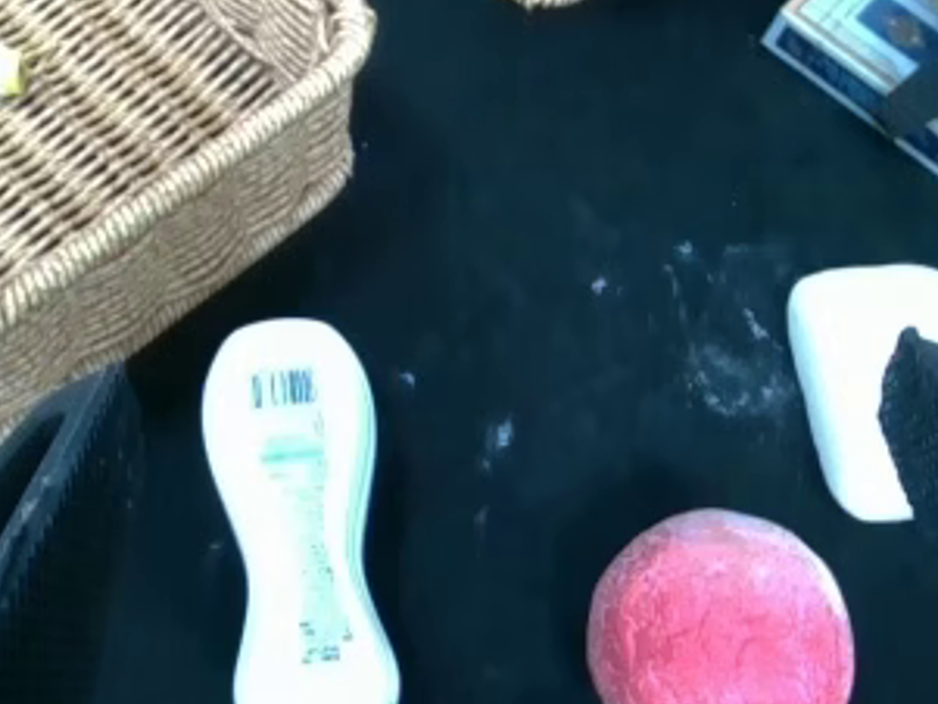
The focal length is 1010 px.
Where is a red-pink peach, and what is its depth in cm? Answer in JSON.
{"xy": [721, 633], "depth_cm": 24.3}
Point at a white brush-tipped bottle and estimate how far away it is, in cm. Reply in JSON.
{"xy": [300, 593], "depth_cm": 26.0}
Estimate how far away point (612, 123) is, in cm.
37.6
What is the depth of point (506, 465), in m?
0.32
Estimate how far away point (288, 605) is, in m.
0.26
